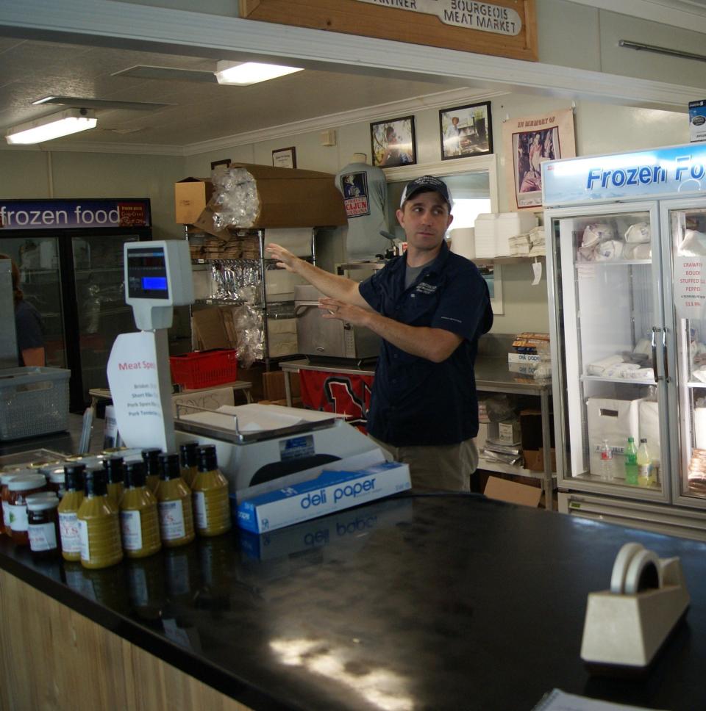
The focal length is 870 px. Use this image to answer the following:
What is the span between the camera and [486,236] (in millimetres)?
5688

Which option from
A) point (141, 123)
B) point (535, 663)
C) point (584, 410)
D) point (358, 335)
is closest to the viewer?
point (535, 663)

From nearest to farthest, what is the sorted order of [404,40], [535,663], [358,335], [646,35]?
[535,663], [404,40], [646,35], [358,335]

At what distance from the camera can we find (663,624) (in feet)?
4.58

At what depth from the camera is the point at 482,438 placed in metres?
5.35

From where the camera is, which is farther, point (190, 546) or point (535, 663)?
point (190, 546)

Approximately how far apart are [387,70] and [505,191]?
10.8 ft

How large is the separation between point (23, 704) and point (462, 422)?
164cm

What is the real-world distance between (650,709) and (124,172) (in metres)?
8.26

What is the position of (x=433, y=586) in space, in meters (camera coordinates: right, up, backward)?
(0.16, -0.45, -1.70)

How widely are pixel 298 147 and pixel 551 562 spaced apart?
629cm

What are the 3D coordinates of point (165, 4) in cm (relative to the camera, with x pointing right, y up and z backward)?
(-50, 93, -230)

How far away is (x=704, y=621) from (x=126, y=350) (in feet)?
4.76

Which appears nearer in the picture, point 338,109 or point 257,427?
point 257,427

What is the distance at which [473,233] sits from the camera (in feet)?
19.2

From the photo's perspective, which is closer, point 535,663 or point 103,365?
point 535,663

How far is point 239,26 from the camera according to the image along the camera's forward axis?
2.45m

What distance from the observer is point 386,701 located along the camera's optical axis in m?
1.26

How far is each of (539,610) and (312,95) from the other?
5.22m

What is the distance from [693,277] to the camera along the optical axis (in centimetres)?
407

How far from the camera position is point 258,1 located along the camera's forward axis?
2459 mm

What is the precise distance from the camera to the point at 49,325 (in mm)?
8102

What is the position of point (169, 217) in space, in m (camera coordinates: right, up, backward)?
(-1.91, 1.43, -9.02)
